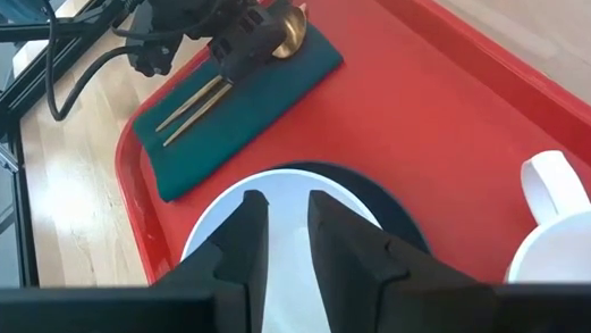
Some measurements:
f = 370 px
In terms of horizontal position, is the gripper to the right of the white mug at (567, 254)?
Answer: no
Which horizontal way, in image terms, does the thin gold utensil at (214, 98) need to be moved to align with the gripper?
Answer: right
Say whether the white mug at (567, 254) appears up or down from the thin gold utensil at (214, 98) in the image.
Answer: down
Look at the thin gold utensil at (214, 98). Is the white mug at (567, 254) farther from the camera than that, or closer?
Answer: closer
